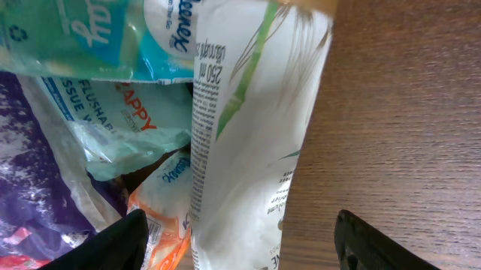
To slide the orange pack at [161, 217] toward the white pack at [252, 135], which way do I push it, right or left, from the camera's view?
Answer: Right
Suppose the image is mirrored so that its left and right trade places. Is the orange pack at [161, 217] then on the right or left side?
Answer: Right
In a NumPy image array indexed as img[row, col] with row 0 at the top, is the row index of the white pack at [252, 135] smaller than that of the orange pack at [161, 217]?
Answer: Yes
